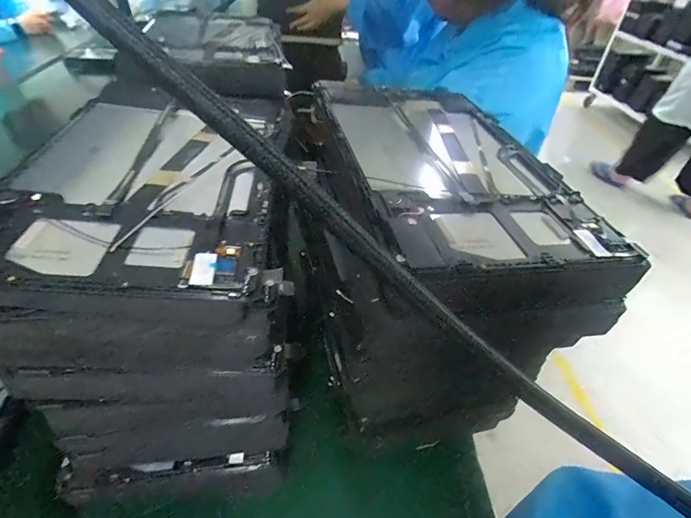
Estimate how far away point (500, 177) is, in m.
0.27
